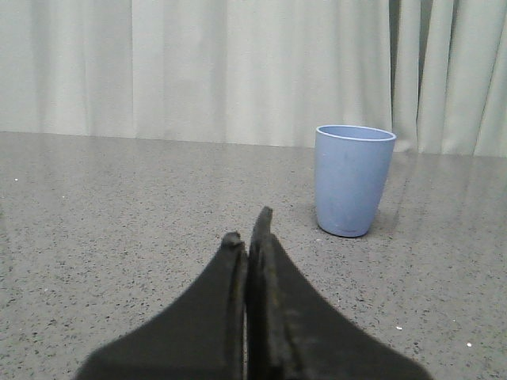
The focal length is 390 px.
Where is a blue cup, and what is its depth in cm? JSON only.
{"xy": [352, 154], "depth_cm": 36.3}
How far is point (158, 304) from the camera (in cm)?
27.8
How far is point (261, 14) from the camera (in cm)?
73.0
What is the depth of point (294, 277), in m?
0.09
